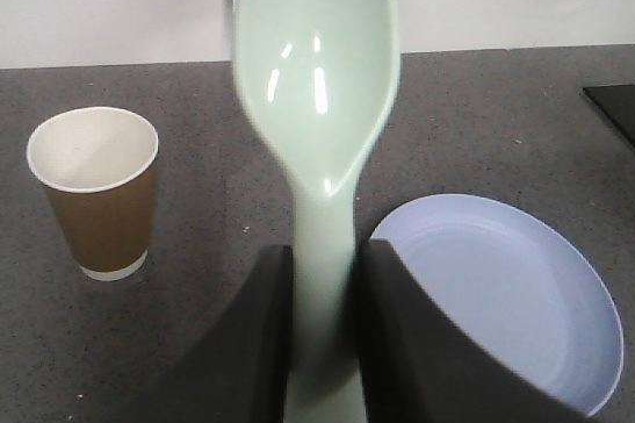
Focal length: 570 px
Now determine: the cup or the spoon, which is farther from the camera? the cup
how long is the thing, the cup 134 mm
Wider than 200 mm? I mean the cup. no
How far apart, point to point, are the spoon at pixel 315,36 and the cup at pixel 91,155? 371 mm
